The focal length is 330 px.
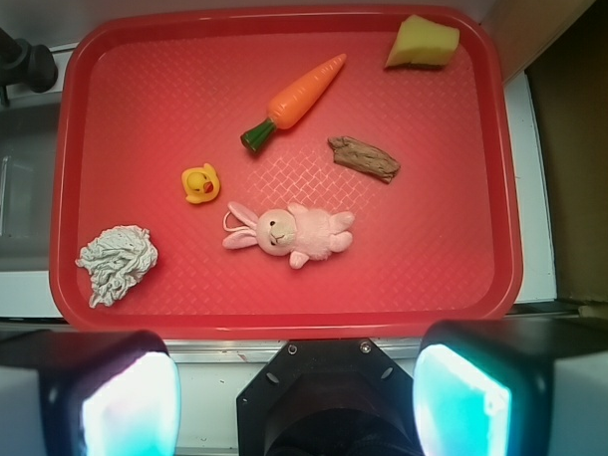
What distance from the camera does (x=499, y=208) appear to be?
0.295m

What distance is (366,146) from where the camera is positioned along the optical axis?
0.289 m

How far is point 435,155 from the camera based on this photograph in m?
0.305

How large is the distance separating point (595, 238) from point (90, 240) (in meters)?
0.437

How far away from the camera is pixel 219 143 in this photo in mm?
301

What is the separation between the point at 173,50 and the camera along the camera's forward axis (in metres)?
0.311

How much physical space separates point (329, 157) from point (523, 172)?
18.6cm

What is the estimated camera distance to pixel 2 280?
0.940 feet

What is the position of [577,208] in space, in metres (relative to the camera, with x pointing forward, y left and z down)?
(0.275, -0.235, -0.017)

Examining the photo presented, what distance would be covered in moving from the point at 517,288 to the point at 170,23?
39.9cm

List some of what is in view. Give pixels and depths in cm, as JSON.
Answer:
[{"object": "yellow duck", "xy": [199, 182], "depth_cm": 27.3}, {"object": "orange carrot", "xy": [296, 101], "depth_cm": 28.4}, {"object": "yellow sponge", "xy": [423, 43], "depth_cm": 29.0}, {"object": "white paper", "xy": [118, 262], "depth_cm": 26.8}, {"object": "red tray", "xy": [281, 324], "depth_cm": 27.5}, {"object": "pink bunny", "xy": [292, 233], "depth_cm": 25.9}]

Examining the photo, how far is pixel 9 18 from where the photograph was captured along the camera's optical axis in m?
0.279

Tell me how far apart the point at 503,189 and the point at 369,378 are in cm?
20.1

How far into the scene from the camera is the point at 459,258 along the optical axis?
0.968 feet

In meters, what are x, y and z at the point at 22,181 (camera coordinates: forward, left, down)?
(0.298, 0.282, -0.047)
